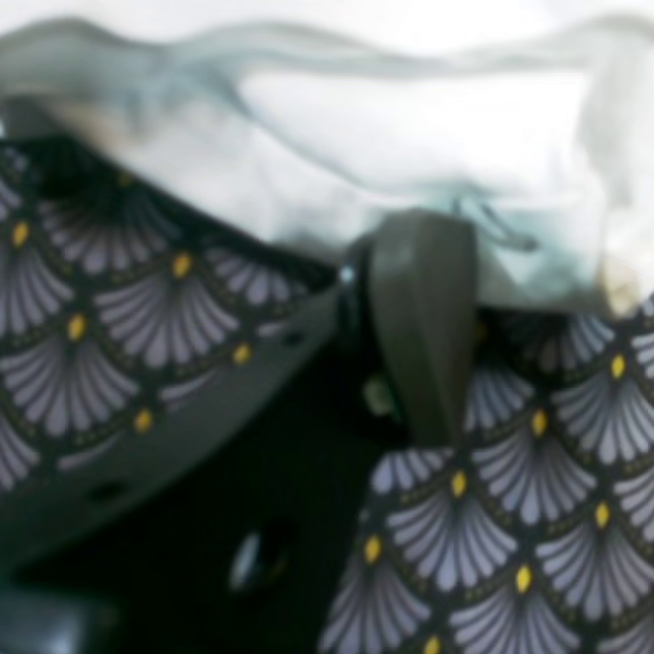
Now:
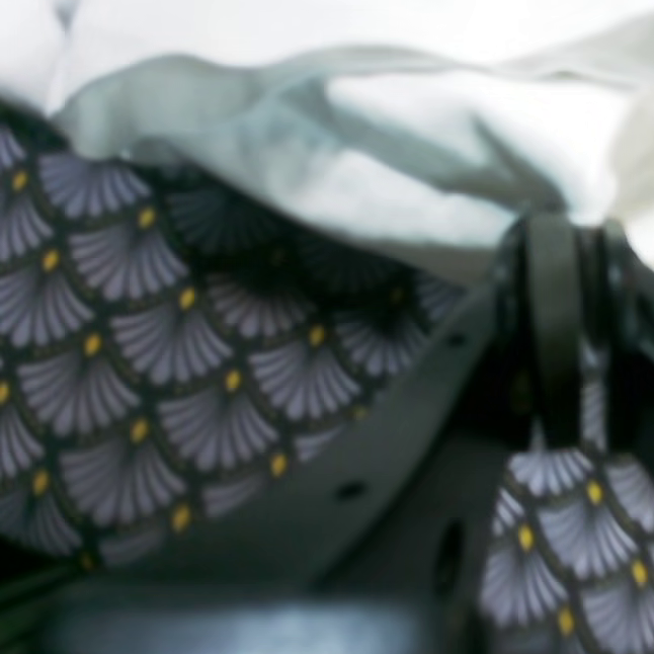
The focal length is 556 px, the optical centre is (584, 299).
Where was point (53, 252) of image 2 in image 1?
out of view
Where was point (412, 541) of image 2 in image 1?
on the gripper
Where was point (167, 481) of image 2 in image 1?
hidden
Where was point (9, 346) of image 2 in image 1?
out of view
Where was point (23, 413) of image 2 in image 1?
out of view
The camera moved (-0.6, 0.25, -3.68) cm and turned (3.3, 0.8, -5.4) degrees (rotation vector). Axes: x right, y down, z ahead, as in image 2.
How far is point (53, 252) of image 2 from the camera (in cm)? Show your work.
Match in image 1: out of view, so can't triangulate
Estimated depth ~ 15.8 cm
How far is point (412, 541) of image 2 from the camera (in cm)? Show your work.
Match in image 1: it moves with the camera, so can't triangulate
Estimated depth ~ 5.9 cm
